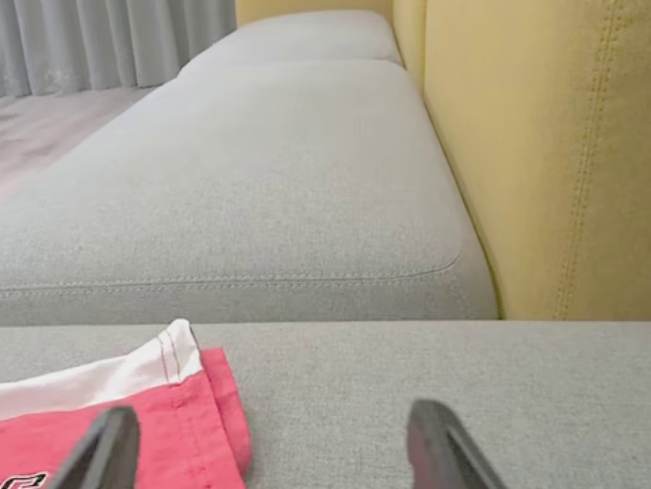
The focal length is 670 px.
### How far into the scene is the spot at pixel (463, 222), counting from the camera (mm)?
681 mm

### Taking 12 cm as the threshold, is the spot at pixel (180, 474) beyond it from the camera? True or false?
True

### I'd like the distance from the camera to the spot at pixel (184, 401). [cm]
28.0 cm

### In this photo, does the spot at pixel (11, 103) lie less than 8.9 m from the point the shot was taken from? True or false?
True

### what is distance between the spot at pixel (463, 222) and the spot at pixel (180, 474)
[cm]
49.4 cm

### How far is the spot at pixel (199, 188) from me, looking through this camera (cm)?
70.4 cm

